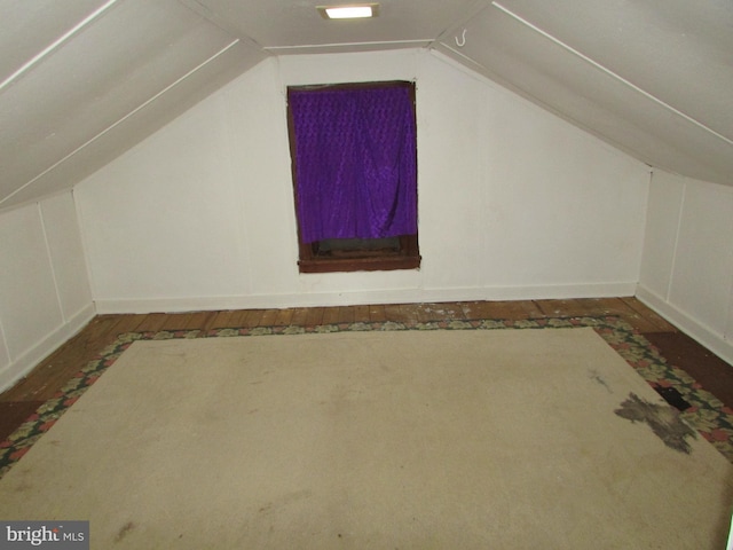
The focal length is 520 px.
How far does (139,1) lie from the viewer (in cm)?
167

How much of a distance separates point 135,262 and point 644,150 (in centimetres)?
366

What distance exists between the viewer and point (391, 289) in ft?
13.3

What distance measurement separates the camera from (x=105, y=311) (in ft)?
13.4

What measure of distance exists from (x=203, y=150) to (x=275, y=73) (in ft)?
2.48

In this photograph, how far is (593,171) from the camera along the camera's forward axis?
3.79 meters

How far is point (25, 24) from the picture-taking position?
139cm

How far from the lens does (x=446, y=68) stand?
3629mm

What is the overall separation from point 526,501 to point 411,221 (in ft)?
7.55

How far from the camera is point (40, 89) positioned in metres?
1.83

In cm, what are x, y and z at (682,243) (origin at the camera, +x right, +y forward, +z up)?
(207, 343, 21)

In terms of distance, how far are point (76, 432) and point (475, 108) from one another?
3151mm

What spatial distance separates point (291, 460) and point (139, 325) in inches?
82.0

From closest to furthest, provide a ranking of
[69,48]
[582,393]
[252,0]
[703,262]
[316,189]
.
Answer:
[69,48]
[252,0]
[582,393]
[703,262]
[316,189]

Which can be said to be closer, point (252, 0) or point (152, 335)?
point (252, 0)

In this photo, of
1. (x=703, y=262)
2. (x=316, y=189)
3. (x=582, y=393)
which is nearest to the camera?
(x=582, y=393)

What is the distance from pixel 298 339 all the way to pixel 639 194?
2684 millimetres

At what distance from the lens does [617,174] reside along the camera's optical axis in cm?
379

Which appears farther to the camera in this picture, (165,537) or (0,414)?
(0,414)

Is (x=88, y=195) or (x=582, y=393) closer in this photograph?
(x=582, y=393)

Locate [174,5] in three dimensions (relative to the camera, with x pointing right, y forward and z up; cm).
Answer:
(-68, 186, 96)

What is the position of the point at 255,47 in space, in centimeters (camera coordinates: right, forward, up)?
(-65, 307, 134)

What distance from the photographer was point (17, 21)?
4.41ft
